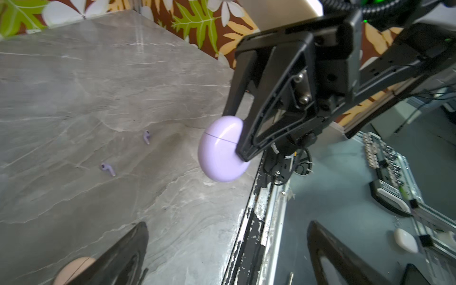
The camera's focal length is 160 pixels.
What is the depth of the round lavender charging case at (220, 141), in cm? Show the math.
Physical size ≈ 4.4 cm
Edge pixels: (217, 119), (227, 181)
Size in the image = √((227 − 217)² + (181 − 119)²) = 63 px
Distance from the camera = focal length × physical size ÷ size in the image = 160 × 4.4 ÷ 63 = 11.2 cm
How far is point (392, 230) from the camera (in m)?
0.45
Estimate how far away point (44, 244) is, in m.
0.23
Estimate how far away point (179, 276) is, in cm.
26.2
